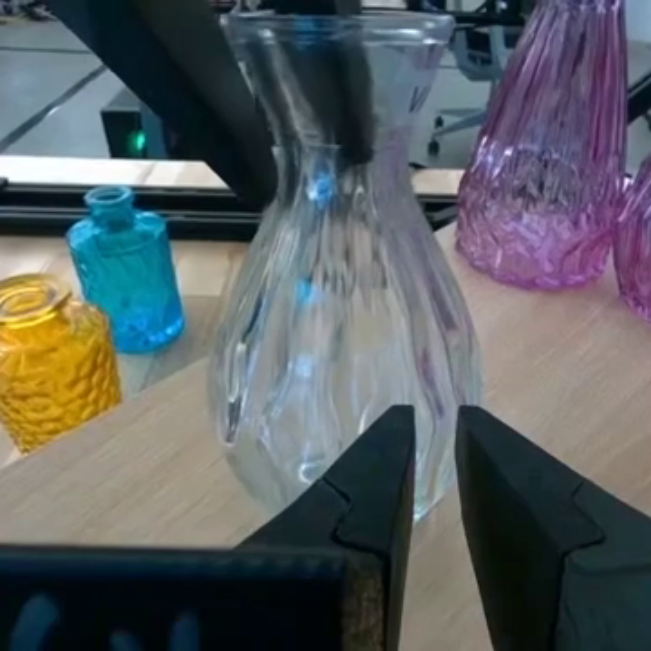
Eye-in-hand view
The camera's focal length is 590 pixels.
[request] Scanning the camera image from right to left, does the pink vase located at 541,181 show up later than the gripper?
[reply] no
[request] If you cut the picture in two and binned the half without the yellow vase located at 40,367, which half, right or left, did you bin?
[reply] right
[request] Shifting my gaze from the pink vase located at 541,181 to the yellow vase located at 40,367 in this shot, do my eyes move right or left?
[reply] left
